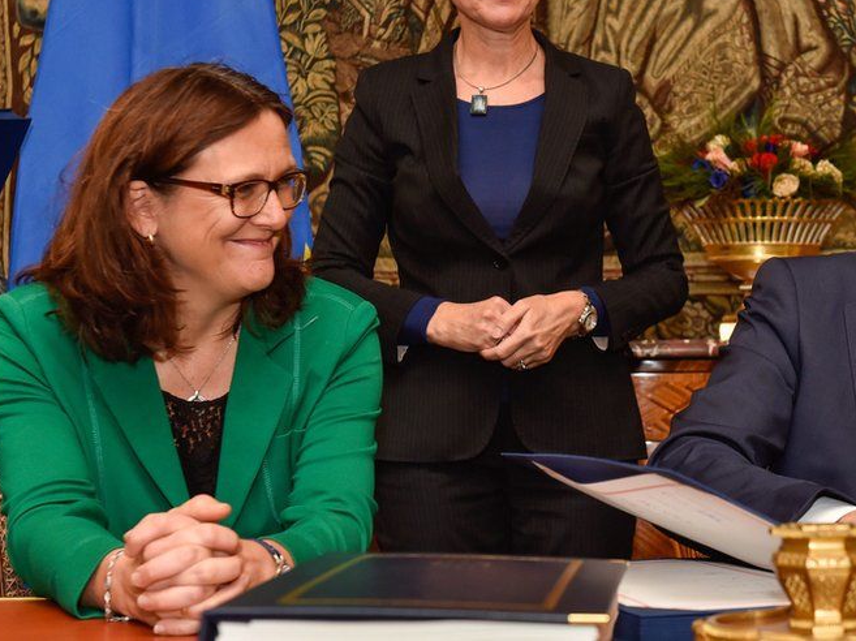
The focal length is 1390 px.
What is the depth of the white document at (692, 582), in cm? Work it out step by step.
Edges: (618, 587), (786, 596)
Physical size: about 18.5 cm
Size in pixels = sqrt((786 - 618)^2 + (596 - 587)^2) = 168 px
Depth = focal length * physical size / size in pixels = 1390 * 18.5 / 168 = 153.1 cm
